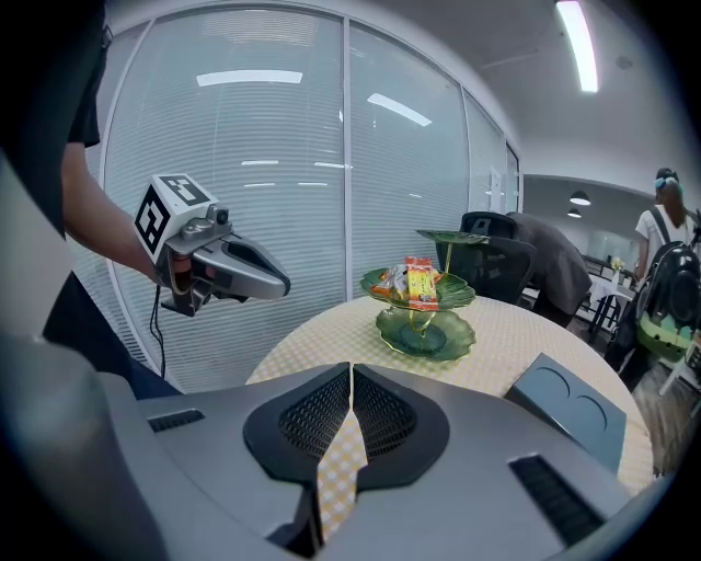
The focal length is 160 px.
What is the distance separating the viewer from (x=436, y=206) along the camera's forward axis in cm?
98.1

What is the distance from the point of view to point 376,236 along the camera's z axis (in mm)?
840

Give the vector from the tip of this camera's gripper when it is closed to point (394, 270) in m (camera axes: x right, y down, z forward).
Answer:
(0.074, -0.074, 0.151)

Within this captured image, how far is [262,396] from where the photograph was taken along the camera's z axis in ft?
0.19

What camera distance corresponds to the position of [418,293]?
0.22 metres

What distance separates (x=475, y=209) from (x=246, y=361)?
2046 millimetres

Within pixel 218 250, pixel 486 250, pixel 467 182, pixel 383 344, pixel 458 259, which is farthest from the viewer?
pixel 467 182

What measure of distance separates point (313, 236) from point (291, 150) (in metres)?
0.38

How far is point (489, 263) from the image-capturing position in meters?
0.65

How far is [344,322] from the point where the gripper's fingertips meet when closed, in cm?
39.5

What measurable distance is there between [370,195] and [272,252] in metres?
0.53

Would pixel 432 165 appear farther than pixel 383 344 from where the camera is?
Yes

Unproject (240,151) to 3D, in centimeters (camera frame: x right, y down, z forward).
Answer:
(-43.0, -50.4, 45.7)

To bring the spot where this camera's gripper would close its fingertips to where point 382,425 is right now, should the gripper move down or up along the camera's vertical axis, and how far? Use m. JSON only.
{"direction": "down", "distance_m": 0.018}

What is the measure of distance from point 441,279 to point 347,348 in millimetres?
267

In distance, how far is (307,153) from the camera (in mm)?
574

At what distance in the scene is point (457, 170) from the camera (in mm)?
980

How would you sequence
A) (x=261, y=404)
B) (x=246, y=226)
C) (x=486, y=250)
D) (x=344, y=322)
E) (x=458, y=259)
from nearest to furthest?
(x=261, y=404) < (x=344, y=322) < (x=246, y=226) < (x=486, y=250) < (x=458, y=259)

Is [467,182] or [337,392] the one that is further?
[467,182]

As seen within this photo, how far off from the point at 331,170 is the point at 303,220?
0.26m

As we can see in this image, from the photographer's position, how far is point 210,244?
146 mm

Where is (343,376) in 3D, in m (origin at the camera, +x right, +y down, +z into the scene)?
(-0.006, 0.058, 0.095)

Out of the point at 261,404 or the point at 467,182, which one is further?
the point at 467,182

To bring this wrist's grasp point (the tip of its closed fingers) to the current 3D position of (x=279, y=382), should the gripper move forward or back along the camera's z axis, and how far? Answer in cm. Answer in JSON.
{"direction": "back", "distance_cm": 3.5}

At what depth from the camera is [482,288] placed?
735 millimetres

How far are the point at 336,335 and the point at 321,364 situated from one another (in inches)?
4.17

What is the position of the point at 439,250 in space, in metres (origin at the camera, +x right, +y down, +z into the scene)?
(0.495, -0.188, 0.870)
